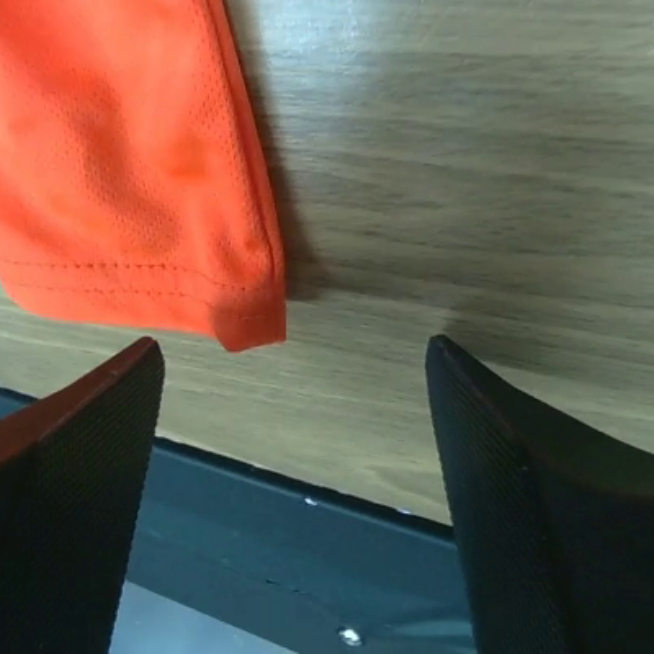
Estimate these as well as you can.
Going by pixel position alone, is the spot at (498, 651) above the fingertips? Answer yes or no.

no

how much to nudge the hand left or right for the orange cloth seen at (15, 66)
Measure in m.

left: 0.063 meters

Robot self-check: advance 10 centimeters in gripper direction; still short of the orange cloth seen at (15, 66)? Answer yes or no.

no

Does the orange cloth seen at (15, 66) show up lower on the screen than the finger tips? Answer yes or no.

no

